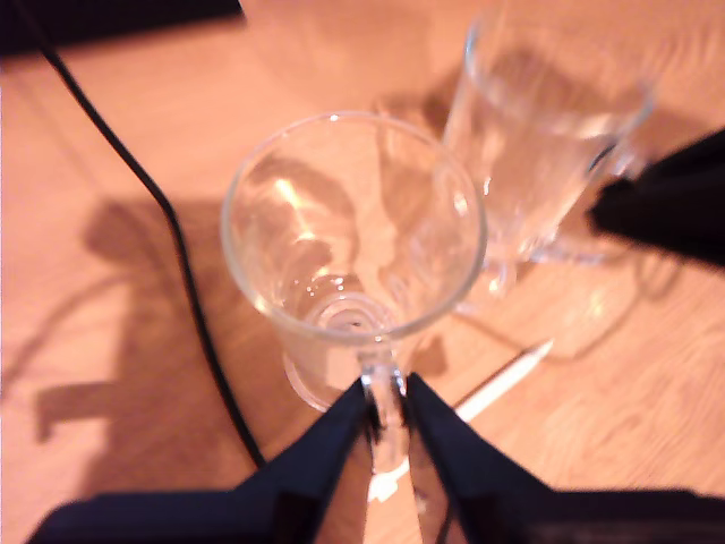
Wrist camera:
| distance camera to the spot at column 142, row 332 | 23 cm |
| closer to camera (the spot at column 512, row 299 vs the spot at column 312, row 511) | the spot at column 312, row 511 |
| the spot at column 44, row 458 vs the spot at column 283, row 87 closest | the spot at column 44, row 458 |
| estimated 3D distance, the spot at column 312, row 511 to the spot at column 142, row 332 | 19 cm |
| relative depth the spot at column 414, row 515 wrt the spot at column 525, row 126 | 9 cm |
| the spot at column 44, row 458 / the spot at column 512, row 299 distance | 24 cm |
